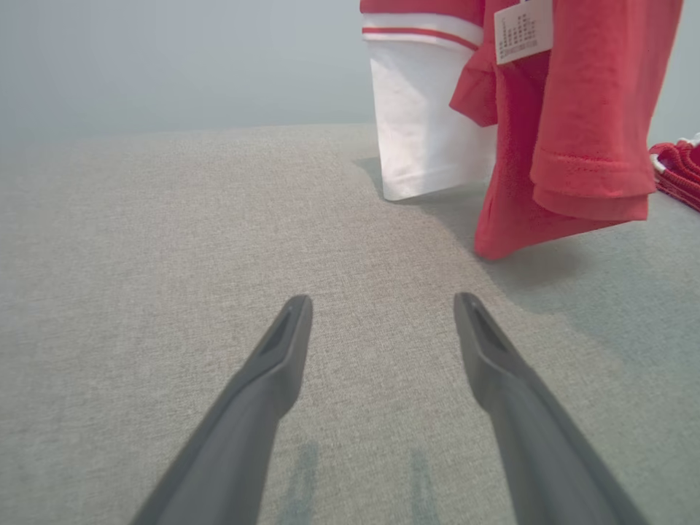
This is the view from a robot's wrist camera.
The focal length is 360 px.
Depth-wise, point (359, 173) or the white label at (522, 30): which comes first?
the white label at (522, 30)
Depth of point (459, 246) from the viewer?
24.5 centimetres
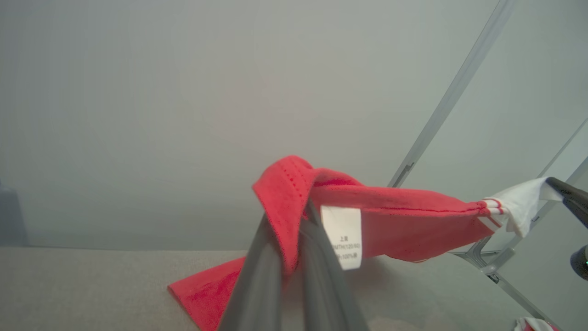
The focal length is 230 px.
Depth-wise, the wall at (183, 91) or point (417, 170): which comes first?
the wall at (183, 91)
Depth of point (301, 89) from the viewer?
44.2 centimetres
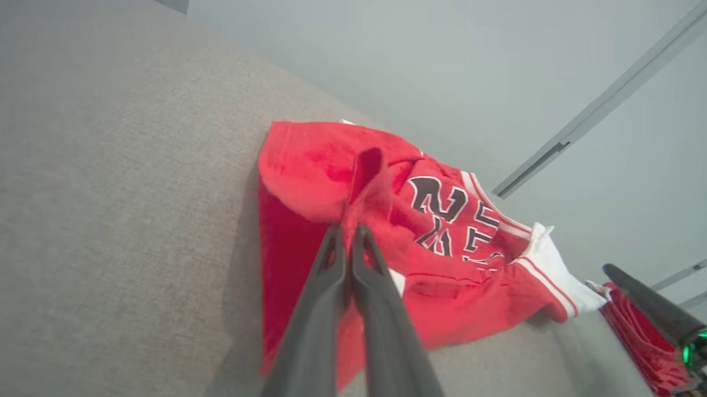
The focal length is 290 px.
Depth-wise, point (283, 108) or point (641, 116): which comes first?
point (283, 108)
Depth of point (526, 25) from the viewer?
59.1 centimetres
